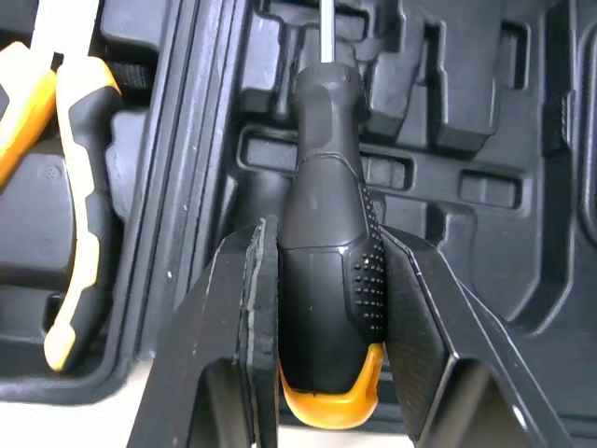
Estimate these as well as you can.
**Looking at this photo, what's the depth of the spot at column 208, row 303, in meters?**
It's roughly 0.062 meters from the lens.

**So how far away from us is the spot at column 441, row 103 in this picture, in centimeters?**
I'd estimate 12.7 centimeters.

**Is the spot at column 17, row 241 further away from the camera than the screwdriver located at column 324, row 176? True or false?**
True

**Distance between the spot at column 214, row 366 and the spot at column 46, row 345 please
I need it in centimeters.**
approx 7.8 centimeters

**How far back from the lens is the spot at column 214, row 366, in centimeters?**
Roughly 5.4 centimeters from the viewpoint.

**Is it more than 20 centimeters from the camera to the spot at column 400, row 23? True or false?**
False

